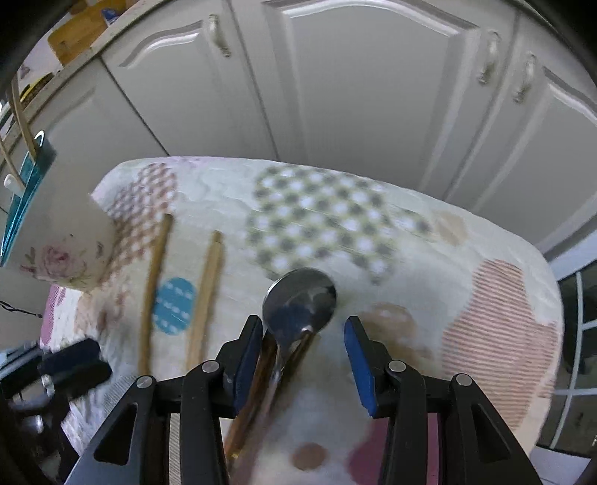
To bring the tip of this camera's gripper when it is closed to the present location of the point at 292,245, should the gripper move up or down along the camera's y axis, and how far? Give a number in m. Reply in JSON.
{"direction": "up", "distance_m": 0.049}

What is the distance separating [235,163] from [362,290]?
5.83 inches

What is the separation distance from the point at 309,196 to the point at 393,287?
0.270 feet

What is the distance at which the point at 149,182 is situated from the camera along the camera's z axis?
0.19 metres

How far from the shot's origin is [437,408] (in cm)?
5.8

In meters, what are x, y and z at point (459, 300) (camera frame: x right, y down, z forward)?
(0.099, 0.022, 0.118)

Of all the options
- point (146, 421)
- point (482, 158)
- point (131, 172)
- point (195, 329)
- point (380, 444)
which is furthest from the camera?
point (482, 158)

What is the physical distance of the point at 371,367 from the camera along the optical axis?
76mm

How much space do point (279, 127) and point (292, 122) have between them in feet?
0.14

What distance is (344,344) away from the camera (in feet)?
0.40

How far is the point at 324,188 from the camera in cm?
15.6

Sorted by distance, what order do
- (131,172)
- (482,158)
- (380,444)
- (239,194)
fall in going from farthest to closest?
(482,158)
(131,172)
(239,194)
(380,444)

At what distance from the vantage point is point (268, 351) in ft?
0.40

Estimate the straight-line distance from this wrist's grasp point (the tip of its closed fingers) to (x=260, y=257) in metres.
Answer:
0.05

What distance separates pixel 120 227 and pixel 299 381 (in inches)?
8.88

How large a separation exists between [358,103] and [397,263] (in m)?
0.37

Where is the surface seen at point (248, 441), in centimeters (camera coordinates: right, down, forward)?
(-3.2, 10.7, 10.6)

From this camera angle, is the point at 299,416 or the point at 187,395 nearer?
the point at 187,395

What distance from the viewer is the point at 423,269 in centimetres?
12.7

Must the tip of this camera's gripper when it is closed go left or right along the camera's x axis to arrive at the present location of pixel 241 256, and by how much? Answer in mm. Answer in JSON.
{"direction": "left", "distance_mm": 40}

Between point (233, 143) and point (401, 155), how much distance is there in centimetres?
43.7

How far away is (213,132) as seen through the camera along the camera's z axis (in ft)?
1.72

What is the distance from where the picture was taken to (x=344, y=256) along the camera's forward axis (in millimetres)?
138

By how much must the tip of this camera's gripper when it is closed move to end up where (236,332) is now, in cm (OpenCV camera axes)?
(-4.1, 0.5, 0.3)

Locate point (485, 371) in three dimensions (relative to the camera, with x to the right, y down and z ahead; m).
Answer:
(0.117, 0.068, 0.099)

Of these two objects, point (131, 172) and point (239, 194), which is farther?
point (131, 172)
